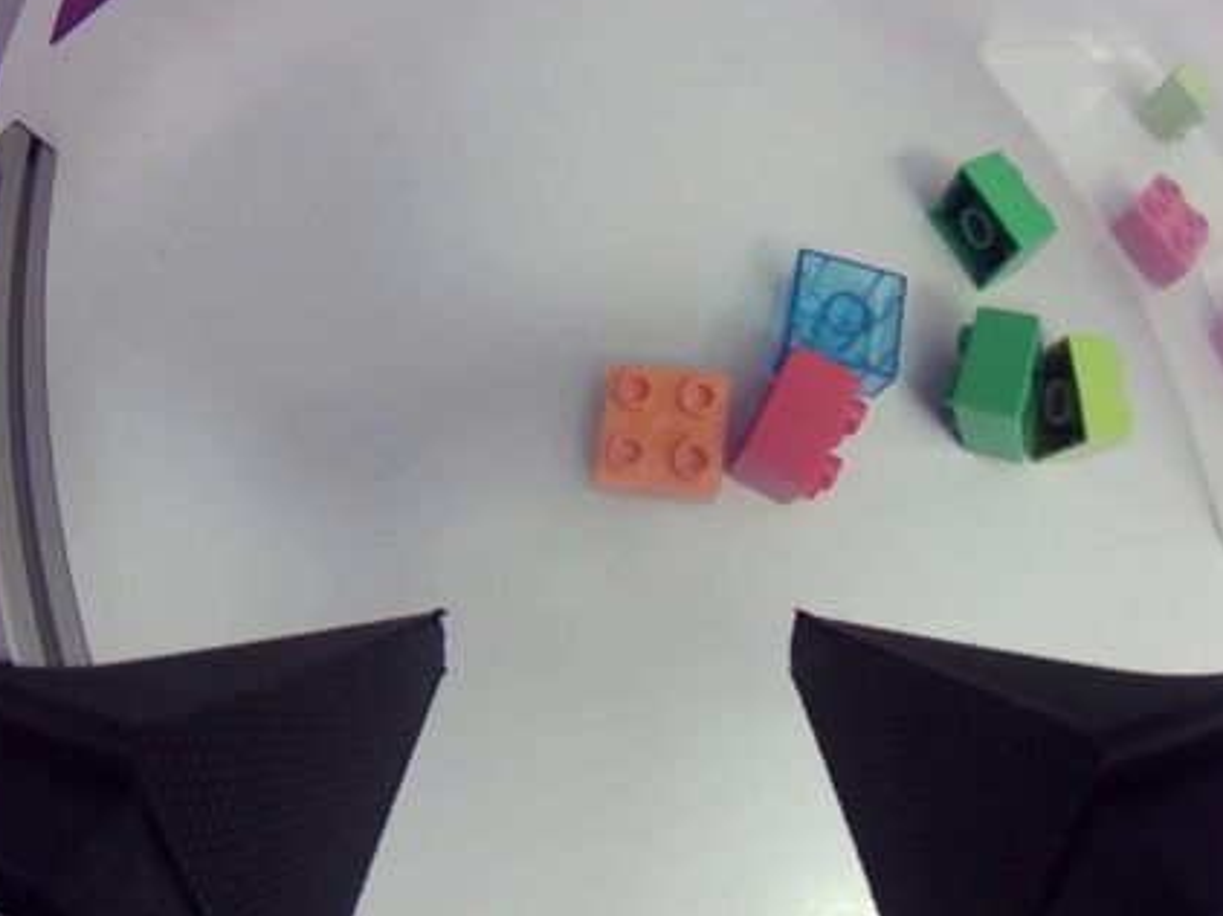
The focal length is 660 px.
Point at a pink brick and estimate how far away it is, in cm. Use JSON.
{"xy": [810, 415], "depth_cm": 15.3}
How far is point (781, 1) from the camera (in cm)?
21.6
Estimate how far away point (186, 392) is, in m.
0.196
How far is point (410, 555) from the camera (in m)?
0.182
